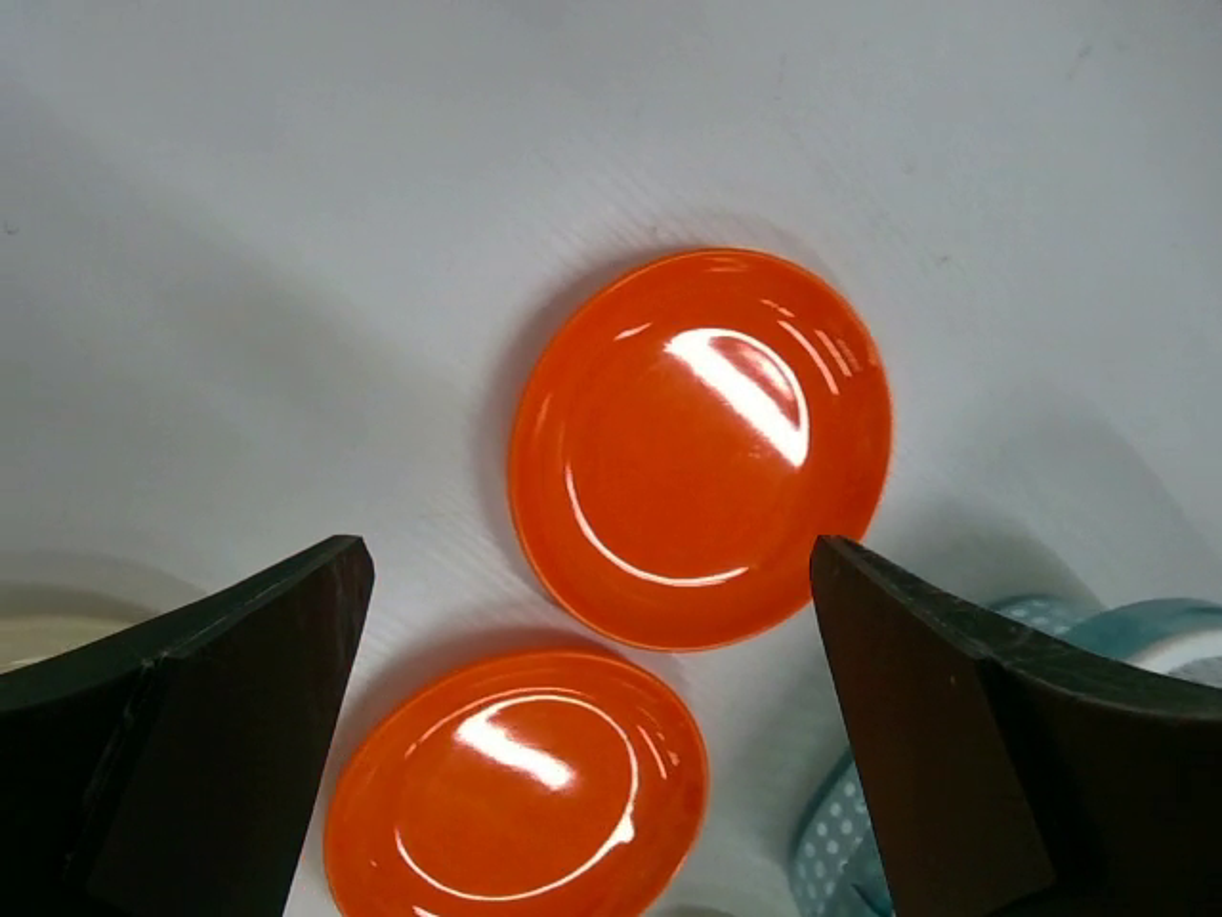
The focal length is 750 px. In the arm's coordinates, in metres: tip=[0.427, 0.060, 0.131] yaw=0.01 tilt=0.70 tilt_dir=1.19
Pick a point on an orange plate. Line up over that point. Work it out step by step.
Orange plate: pixel (701, 428)
Spot straight below the gripper: (497, 434)
Error right in the image ≈ 0.075 m
Error up in the image ≈ -0.003 m
Image right, in the arm's axes = (cos(yaw), sin(yaw)) = (cos(0.01), sin(0.01)) = (1.000, 0.010)
Image up, in the arm's axes = (-sin(yaw), cos(yaw)) = (-0.010, 1.000)
Move = error right · image right + error up · image up = 0.075 · (1.000, 0.010) + (-0.003) · (-0.010, 1.000) = (0.075, -0.002) m
New position = tip + move = (0.427, 0.060) + (0.075, -0.002) = (0.502, 0.058) m
Distance to move = √(0.075² + (-0.002)²) = 0.075 m
Lined up already (within 0.02 m)? 0.075 ≥ 0.02, so no
